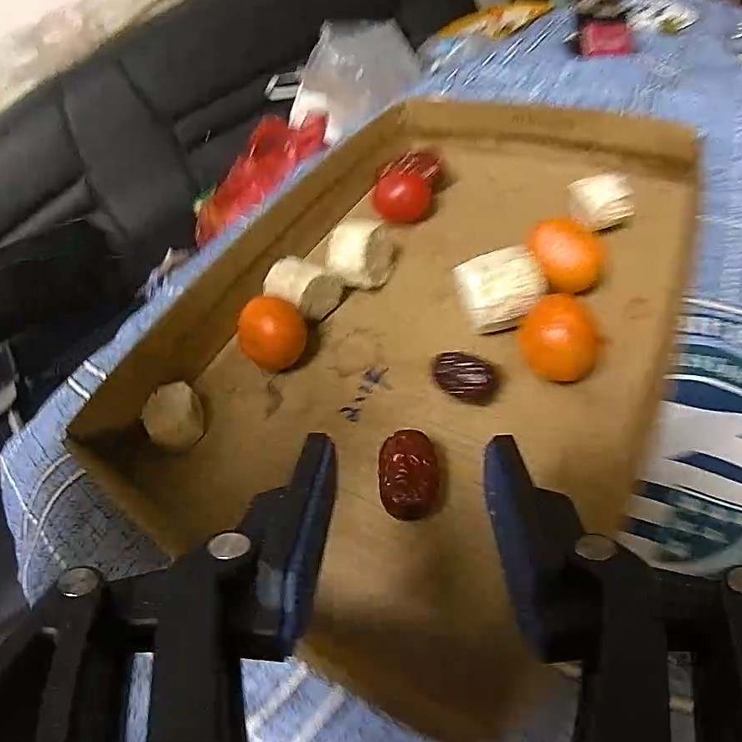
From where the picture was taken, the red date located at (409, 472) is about 16.5 cm away.
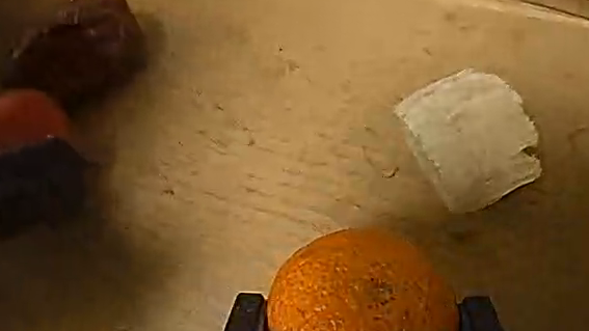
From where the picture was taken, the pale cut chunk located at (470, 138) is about 12.7 cm away.
